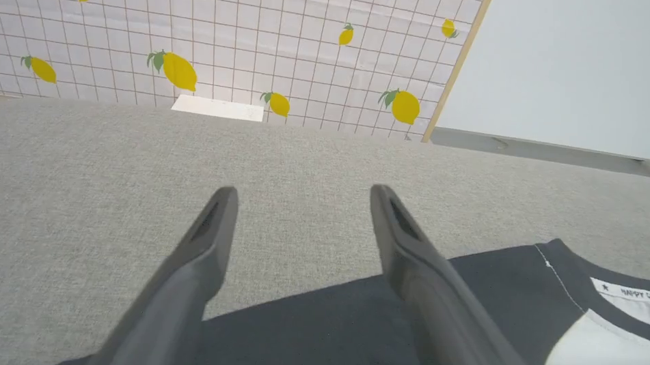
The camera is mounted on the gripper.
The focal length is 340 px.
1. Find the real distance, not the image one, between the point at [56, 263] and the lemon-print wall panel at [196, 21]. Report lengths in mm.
687 mm.
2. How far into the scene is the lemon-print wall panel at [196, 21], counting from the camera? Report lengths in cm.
70.6 cm.
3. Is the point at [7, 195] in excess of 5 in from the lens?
Yes.
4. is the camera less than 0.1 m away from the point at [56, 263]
No.
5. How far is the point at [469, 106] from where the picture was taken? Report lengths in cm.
112.2 cm.
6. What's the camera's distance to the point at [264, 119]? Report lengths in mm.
861 mm.
